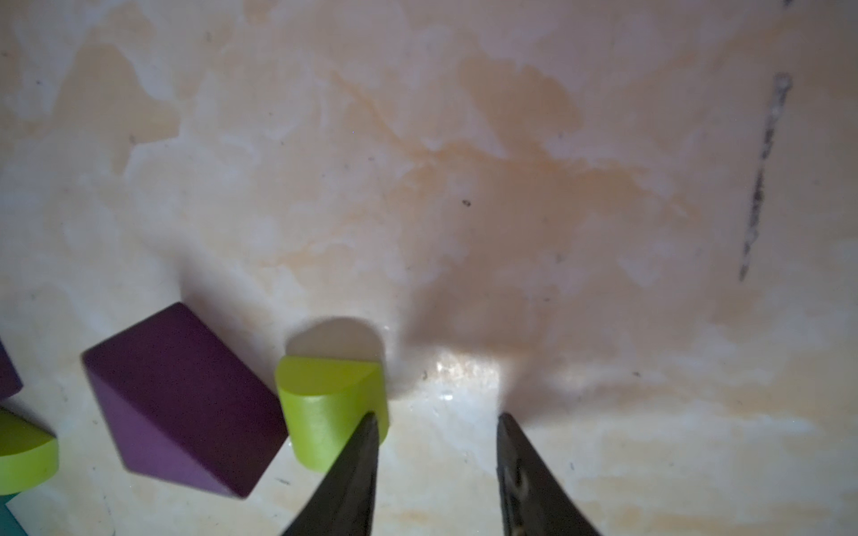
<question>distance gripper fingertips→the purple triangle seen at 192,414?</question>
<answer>~0.070m</answer>
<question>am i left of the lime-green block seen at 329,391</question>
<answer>no</answer>
